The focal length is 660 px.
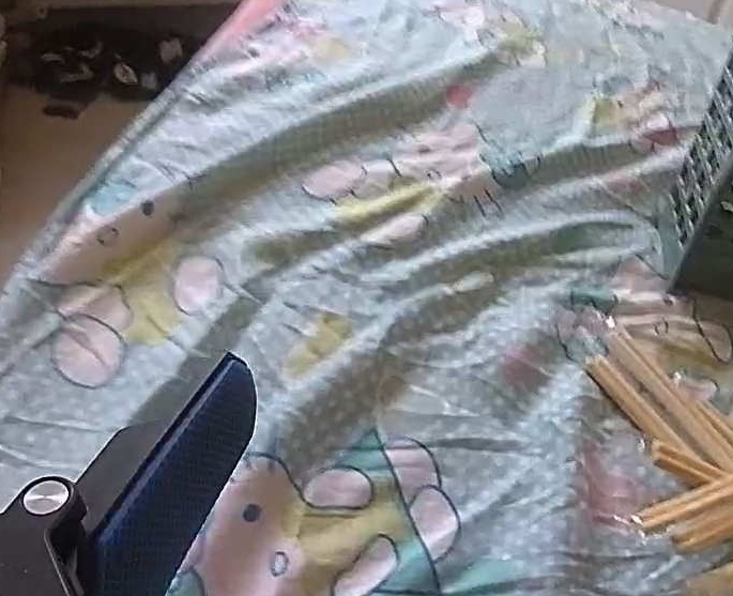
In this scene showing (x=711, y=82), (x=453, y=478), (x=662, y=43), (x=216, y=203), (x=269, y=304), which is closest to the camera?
(x=453, y=478)

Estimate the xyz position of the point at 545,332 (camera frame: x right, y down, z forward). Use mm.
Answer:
(78, 16, 285)

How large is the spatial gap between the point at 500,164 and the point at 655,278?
0.360 ft

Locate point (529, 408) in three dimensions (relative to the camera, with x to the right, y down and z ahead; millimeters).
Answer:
(63, 45, 258)

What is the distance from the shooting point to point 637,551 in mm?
216

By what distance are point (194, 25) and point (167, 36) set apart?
82mm

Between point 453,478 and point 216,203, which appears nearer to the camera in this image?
point 453,478

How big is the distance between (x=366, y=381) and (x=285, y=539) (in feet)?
0.24

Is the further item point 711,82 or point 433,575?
point 711,82

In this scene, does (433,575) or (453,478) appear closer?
(433,575)

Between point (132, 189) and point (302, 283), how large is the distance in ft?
0.31

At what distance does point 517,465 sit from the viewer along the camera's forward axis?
0.24 metres

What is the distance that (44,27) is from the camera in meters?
1.33

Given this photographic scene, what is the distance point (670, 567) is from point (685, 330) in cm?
13.1

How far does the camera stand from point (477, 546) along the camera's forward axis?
0.21 m

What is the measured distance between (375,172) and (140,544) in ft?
0.95

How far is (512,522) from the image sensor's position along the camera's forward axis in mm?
221

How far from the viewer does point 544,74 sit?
1.530 ft

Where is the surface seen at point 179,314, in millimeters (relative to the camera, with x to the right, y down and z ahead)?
(-78, 8, 267)

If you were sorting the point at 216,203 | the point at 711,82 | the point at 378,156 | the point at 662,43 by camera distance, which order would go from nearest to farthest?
1. the point at 216,203
2. the point at 378,156
3. the point at 711,82
4. the point at 662,43

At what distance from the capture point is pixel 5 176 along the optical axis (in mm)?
1096

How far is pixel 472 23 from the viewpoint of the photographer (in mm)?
506

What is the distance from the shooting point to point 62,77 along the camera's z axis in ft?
4.22
